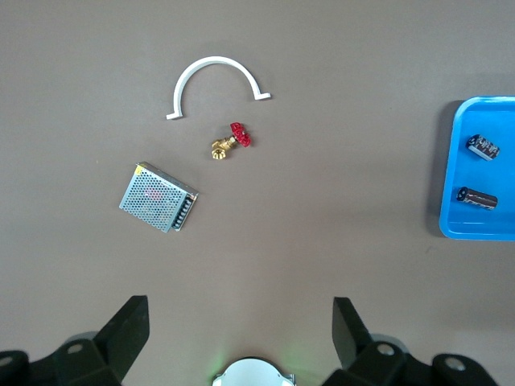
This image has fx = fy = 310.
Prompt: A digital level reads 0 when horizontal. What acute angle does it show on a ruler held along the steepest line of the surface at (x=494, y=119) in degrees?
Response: 1 deg

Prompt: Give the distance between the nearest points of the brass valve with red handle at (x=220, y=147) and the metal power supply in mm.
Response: 78 millimeters

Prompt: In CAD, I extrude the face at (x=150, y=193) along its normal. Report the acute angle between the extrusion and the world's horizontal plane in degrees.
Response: 86 deg

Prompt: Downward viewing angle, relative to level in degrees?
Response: 77 deg

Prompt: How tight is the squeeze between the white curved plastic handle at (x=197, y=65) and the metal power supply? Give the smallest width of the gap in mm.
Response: 95 millimeters

